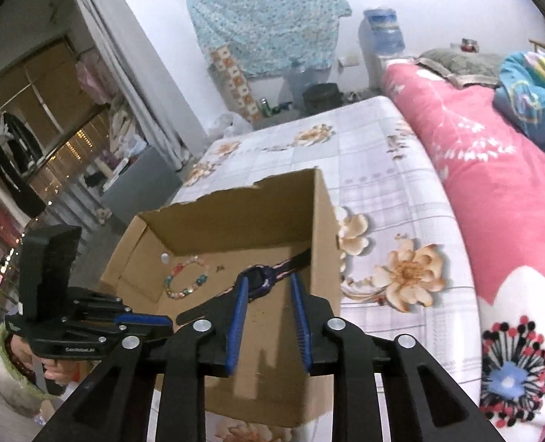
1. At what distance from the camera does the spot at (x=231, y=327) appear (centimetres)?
7.6 centimetres.
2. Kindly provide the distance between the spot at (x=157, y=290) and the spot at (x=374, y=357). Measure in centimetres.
37.4 centimetres.
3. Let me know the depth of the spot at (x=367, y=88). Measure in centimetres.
166.0 centimetres.
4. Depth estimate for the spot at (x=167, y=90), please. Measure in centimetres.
147.0 centimetres.
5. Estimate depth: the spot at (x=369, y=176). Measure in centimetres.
34.4 centimetres.
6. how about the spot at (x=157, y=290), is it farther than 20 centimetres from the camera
Yes.
